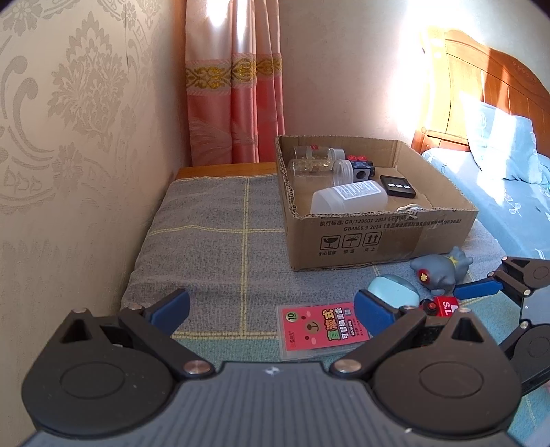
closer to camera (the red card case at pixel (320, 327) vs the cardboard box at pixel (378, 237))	the red card case
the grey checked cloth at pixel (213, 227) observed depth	34.0 cm
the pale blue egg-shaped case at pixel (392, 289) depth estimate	24.1 cm
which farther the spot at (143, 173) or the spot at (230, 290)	the spot at (143, 173)
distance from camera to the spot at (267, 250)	31.4 cm
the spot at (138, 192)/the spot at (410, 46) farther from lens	the spot at (410, 46)
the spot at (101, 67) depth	19.5 cm
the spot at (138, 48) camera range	26.7 cm
